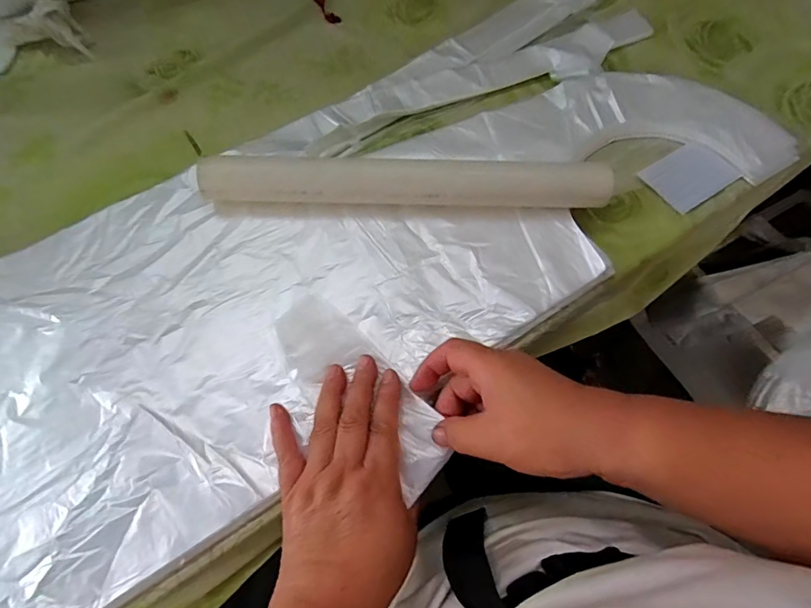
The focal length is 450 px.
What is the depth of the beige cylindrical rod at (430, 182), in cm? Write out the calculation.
Endpoints: (197, 177), (614, 187)
True size ≈ 37.2 cm
Size in the image = √((614 - 197)² + (187 - 177)²) = 417 px
Distance from the camera = focal length × true size / size in the image = 450 × 37.2 / 417 = 40.1 cm
